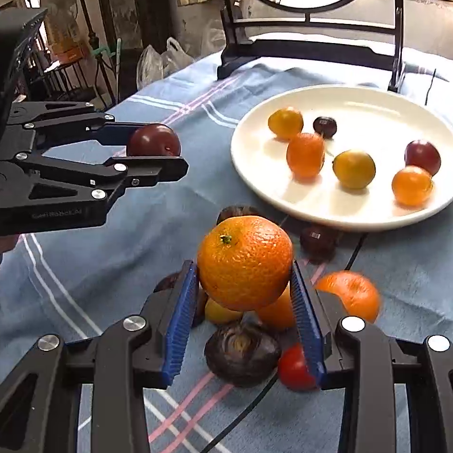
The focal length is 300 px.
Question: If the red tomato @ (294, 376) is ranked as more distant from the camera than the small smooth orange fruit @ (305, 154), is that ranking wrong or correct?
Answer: Wrong.

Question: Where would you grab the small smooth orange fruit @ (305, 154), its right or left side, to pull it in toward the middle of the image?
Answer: Left.

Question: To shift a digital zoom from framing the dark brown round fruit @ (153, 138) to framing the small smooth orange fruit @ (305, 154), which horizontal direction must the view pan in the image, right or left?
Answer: Right.

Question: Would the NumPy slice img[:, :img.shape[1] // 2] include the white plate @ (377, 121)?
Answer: No.

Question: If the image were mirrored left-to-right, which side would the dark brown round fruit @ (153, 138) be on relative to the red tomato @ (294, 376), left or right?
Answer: Right.

